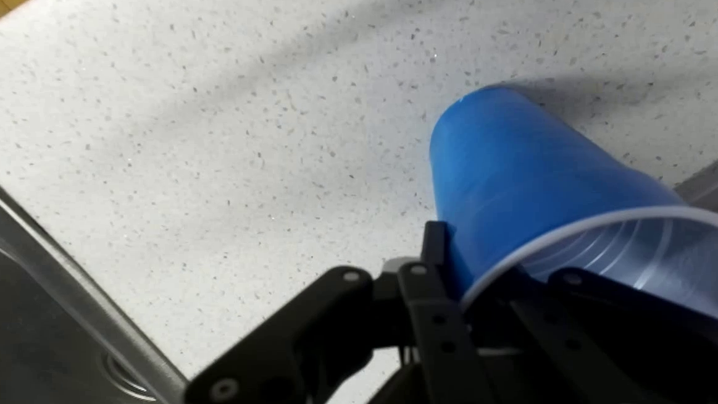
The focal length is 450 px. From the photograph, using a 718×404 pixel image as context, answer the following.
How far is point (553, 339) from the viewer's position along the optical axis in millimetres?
90

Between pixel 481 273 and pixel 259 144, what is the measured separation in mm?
163

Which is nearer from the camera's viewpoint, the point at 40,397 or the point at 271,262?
the point at 271,262

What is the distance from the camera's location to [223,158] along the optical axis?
253mm

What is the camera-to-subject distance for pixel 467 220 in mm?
134

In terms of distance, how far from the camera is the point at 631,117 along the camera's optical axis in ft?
0.705

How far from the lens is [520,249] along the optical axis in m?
0.109

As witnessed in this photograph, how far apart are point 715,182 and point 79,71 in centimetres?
32.9

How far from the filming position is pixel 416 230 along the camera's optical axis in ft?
0.861

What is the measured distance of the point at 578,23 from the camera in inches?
7.76

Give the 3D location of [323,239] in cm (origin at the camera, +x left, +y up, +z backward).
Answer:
(2.1, -2.3, -27.4)

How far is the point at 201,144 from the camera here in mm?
250

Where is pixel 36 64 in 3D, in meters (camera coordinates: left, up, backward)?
(0.168, 0.072, -0.238)

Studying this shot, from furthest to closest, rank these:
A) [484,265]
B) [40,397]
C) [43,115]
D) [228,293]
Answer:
1. [40,397]
2. [228,293]
3. [43,115]
4. [484,265]

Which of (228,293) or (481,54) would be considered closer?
(481,54)

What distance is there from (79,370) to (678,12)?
704 millimetres

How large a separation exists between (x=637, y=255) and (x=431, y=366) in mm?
112
